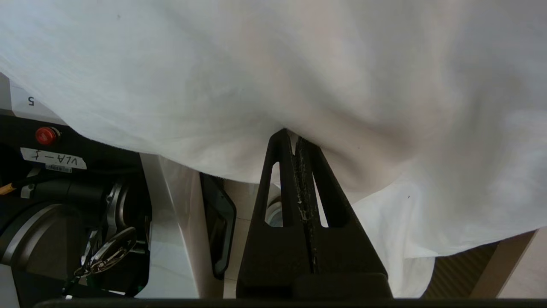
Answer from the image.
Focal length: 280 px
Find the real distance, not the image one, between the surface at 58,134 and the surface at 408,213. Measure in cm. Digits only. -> 48.0
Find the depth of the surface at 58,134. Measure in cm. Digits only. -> 41.4
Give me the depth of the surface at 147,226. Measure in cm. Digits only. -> 48.4
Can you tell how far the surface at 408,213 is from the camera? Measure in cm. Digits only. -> 17.7
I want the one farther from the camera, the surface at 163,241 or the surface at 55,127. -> surface at 163,241
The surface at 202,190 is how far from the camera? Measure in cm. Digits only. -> 49.7
